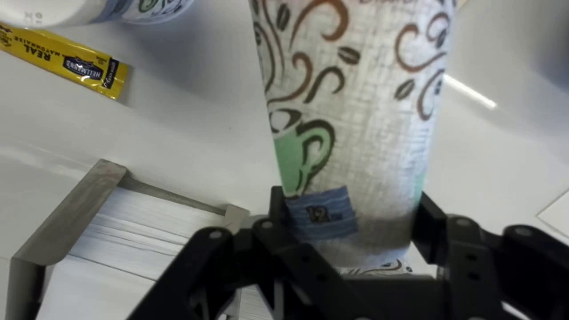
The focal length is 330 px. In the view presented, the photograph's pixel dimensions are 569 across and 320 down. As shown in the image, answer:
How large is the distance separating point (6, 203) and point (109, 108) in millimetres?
151

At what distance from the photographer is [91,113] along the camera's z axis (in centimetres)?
25.4

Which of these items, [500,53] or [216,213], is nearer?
[500,53]

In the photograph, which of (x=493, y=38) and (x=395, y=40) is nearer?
(x=395, y=40)

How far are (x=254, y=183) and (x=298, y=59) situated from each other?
0.668 feet

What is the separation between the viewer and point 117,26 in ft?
0.726

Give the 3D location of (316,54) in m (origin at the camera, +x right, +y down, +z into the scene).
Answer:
(0.009, -0.032, 0.096)

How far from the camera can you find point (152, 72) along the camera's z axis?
238 mm

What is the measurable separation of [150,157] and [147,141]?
15 mm

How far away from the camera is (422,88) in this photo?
0.103 m

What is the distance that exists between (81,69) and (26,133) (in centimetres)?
8.7

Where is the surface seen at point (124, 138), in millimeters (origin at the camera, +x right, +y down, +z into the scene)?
(-133, -19, 267)

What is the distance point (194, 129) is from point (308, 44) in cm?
18.7

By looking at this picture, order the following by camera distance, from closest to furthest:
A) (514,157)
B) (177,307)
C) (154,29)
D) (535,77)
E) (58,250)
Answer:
(177,307) < (58,250) < (154,29) < (535,77) < (514,157)

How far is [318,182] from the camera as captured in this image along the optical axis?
121 millimetres

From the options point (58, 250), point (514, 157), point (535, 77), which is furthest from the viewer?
point (514, 157)

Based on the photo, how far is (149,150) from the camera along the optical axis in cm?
27.3

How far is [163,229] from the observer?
0.866ft

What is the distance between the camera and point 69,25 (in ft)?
0.407

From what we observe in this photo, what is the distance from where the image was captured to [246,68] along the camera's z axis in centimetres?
23.8

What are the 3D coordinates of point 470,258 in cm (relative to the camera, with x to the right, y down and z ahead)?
(5.3, 2.8, 9.5)

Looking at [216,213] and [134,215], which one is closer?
[134,215]

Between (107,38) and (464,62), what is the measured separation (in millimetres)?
254
